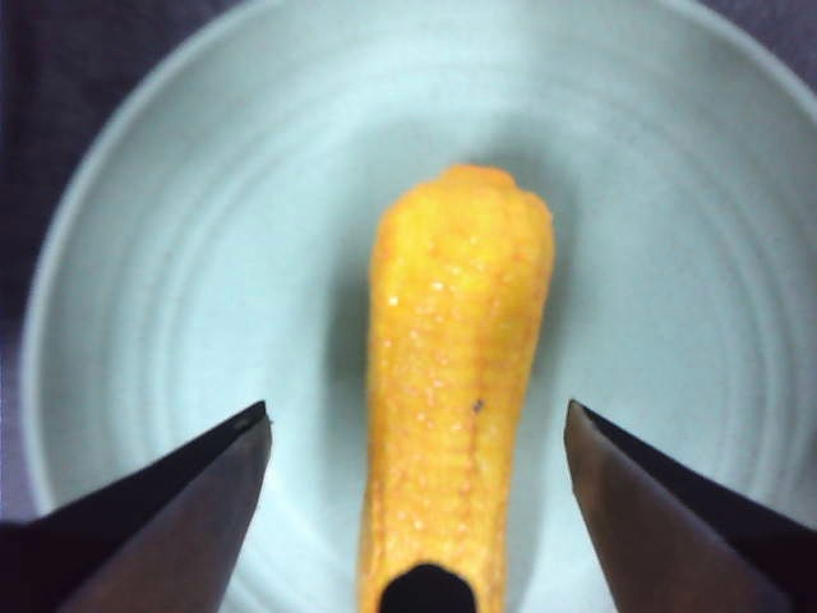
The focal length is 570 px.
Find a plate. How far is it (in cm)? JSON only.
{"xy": [199, 287], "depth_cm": 15.5}
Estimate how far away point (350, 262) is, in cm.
15.4
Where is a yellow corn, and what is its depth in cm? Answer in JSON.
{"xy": [464, 248], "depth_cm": 11.7}
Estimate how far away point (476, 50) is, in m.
0.140
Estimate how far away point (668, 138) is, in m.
0.140
